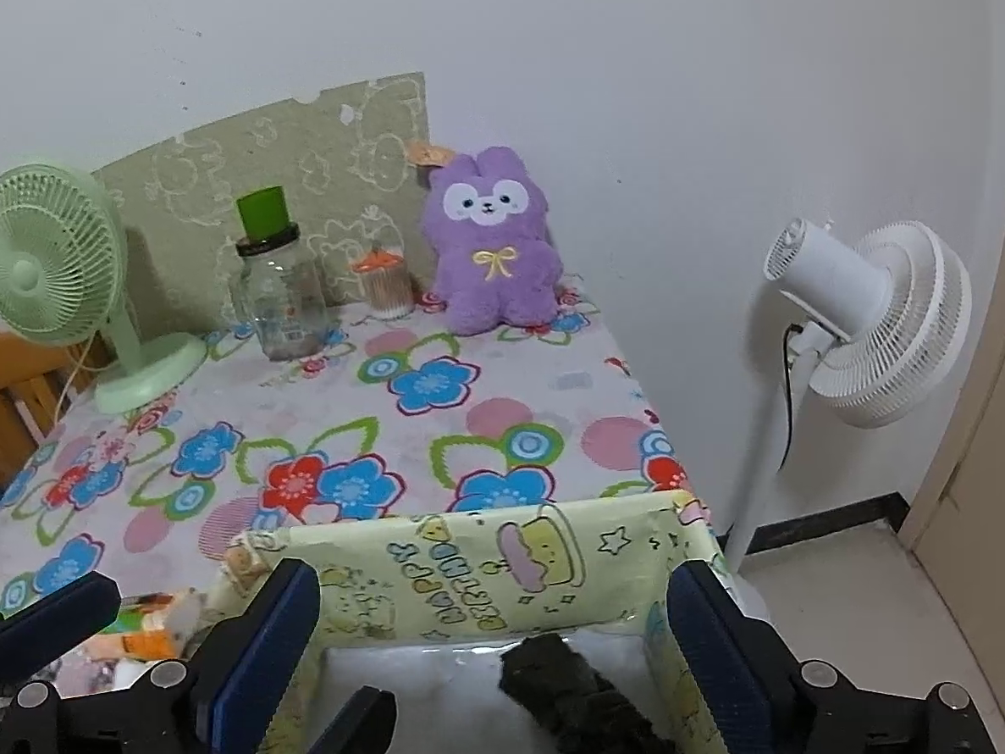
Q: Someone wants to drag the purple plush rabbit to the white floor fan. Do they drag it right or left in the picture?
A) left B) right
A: B
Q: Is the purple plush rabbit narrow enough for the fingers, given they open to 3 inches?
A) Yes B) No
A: B
